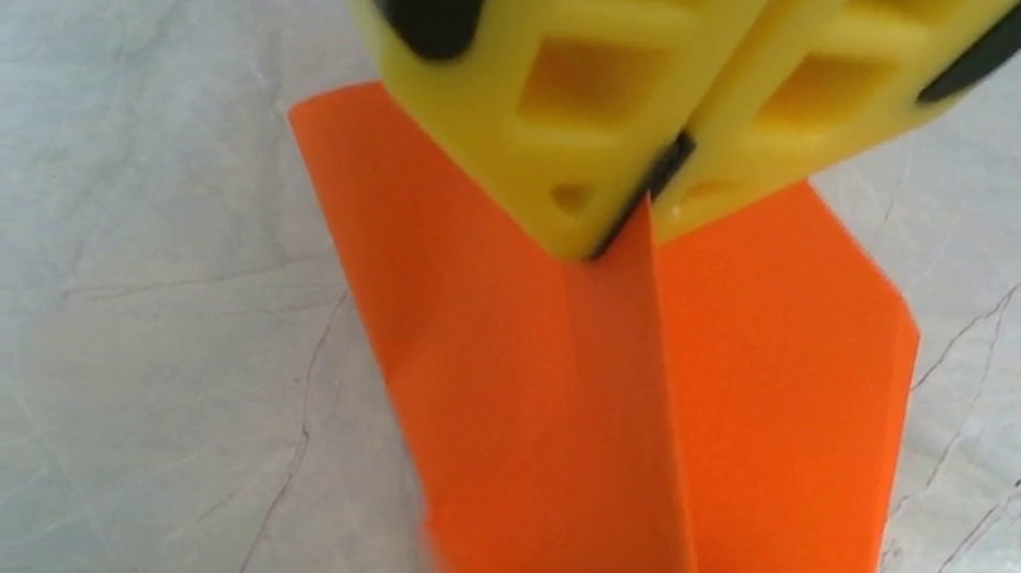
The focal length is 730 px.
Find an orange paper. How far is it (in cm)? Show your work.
Pixel: (705, 438)
Edge pixels: (423, 476), (905, 315)
Size in pixels = sqrt((905 - 423)^2 + (476 - 315)^2) = 508 px
Physical size: about 9.3 cm
Distance from the camera = focal length * physical size / size in pixels = 730 * 9.3 / 508 = 13.4 cm
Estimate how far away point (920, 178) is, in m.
0.150
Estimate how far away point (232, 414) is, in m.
0.129
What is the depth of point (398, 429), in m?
0.128
